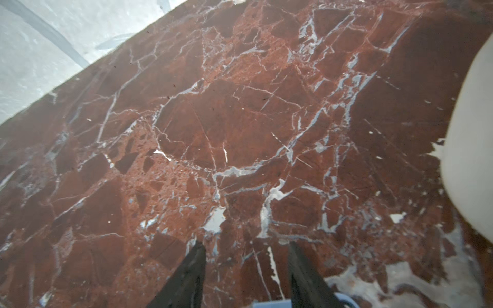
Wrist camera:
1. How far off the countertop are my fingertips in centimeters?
The drop is 2.8 cm.
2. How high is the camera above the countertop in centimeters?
It's 13.0 cm up.
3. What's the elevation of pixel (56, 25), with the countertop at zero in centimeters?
It's 5.5 cm up.
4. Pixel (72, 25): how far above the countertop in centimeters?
Its height is 4.5 cm.
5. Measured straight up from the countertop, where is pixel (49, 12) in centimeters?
It's 7.2 cm up.
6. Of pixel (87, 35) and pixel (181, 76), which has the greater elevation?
It's pixel (87, 35).
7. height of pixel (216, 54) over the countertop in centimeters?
Its height is 0.0 cm.
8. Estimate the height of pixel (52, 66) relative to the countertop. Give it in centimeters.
It's 1.6 cm up.
